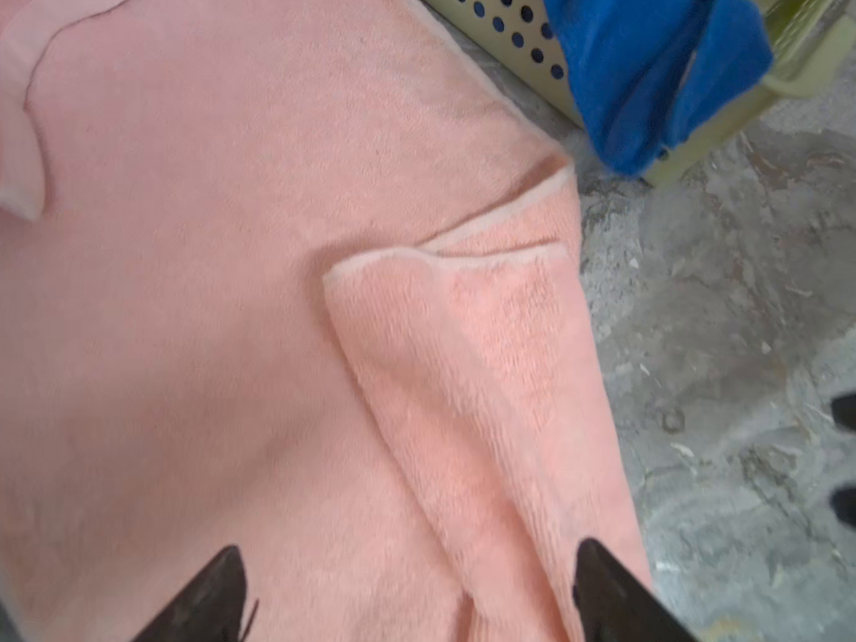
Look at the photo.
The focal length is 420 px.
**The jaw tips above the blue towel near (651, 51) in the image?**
No.

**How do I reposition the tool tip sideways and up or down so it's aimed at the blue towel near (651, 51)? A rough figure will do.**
Right by 11 cm; up by 11 cm.

